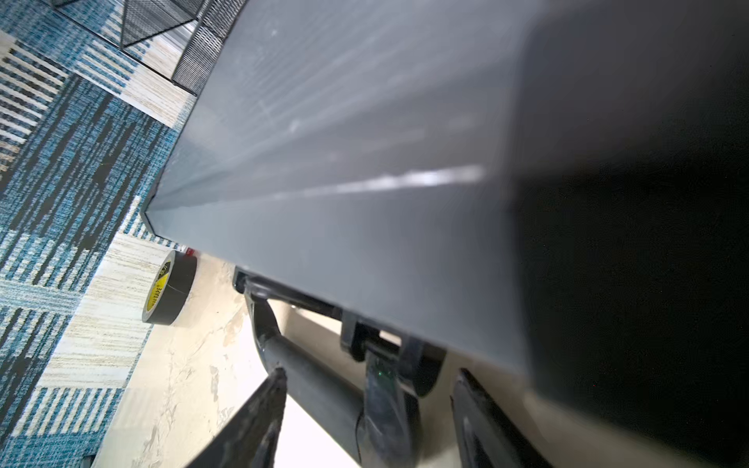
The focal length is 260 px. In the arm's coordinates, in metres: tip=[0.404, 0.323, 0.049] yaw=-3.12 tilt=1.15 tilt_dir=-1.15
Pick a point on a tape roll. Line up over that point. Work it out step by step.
Tape roll: pixel (170, 286)
Going straight down, the gripper lands at: (371, 382)
Gap right in the picture ≈ -0.385 m
Gap up in the picture ≈ 0.122 m
Picture right, in the arm's axes = (cos(yaw), sin(yaw)) = (cos(-3.12), sin(-3.12)) = (-1.000, -0.022)
Picture up, in the arm's axes = (-sin(yaw), cos(yaw)) = (0.022, -1.000)
Move = gap right × picture right + gap up × picture up = -0.385 × (-1.000, -0.022) + 0.122 × (0.022, -1.000) = (0.388, -0.114) m
Target = tip + move = (0.404, 0.323) + (0.388, -0.114) = (0.792, 0.209) m
Length of the move = √(0.388² + (-0.114)²) = 0.404 m
Lined up already (within 0.02 m)? 0.404 ≥ 0.02, so no
